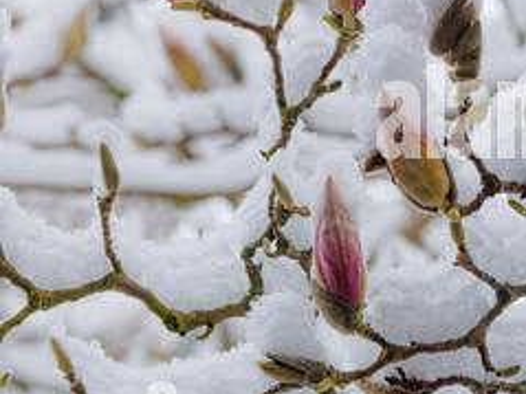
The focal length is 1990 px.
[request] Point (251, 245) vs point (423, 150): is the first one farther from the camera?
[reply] yep
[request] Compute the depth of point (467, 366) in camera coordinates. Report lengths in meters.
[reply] The distance from the camera to point (467, 366) is 0.821m.
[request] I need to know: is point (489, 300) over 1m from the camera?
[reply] nope
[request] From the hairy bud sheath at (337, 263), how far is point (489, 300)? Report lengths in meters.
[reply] The Euclidean distance from the hairy bud sheath at (337, 263) to point (489, 300) measures 0.088m.
